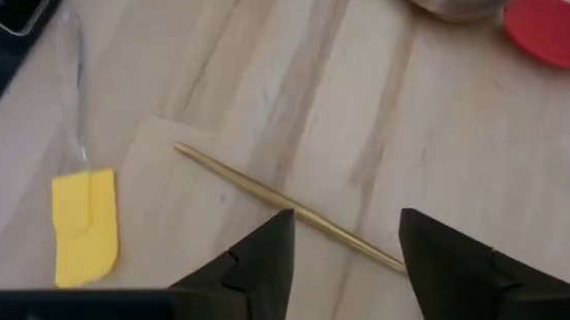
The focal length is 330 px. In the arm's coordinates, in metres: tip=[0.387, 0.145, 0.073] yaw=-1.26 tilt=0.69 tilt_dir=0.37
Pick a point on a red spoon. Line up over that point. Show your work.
Red spoon: at (553, 29)
Going straight down, the gripper lands at: (342, 242)
Gap right in the picture ~ 0.126 m
Gap up in the picture ~ 0.121 m
Picture right, in the arm's axes = (cos(yaw), sin(yaw)) = (cos(-1.26), sin(-1.26)) = (0.306, -0.952)
Picture up, in the arm's axes = (-sin(yaw), cos(yaw)) = (0.952, 0.306)
Move = gap right * picture right + gap up * picture up = 0.126 * (0.306, -0.952) + 0.121 * (0.952, 0.306) = (0.154, -0.083) m
Target = tip + move = (0.387, 0.145) + (0.154, -0.083) = (0.541, 0.062) m
Length of the move = sqrt(0.154**2 + (-0.083)**2) = 0.175 m
Already lined up (within 0.02 m)? 0.175 >= 0.02, so no
